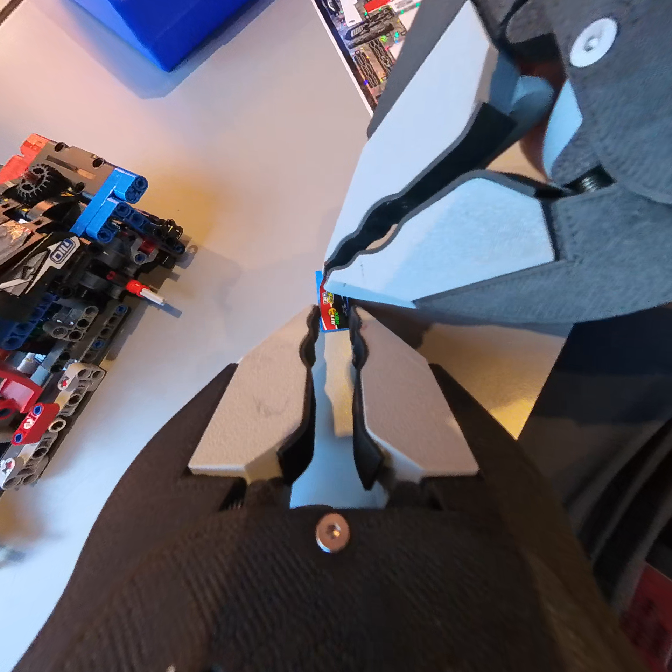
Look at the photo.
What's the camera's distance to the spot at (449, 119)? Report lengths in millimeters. 72mm
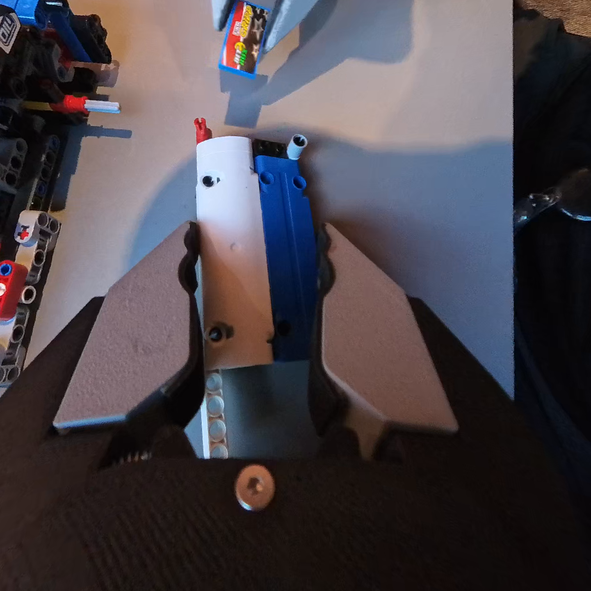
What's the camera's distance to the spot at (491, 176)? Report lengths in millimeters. 166mm
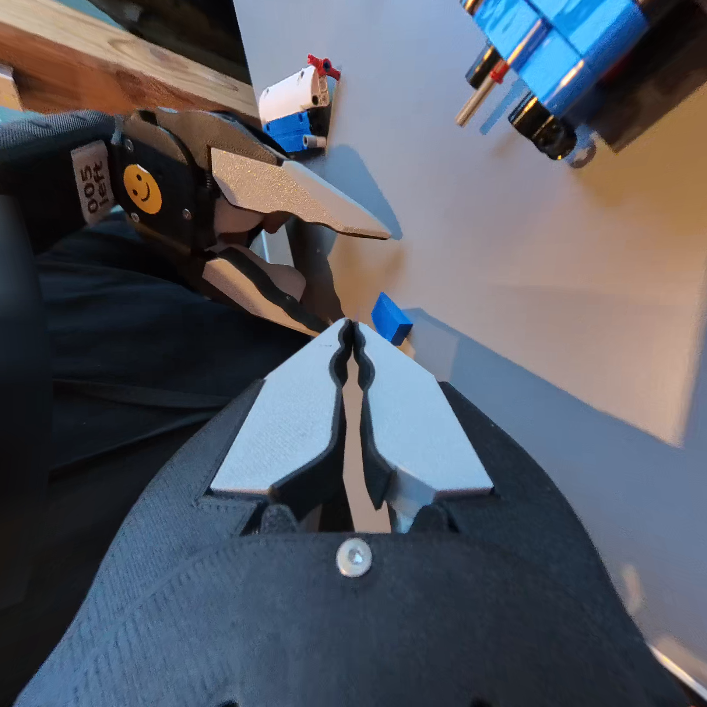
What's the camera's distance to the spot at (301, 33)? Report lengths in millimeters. 253mm
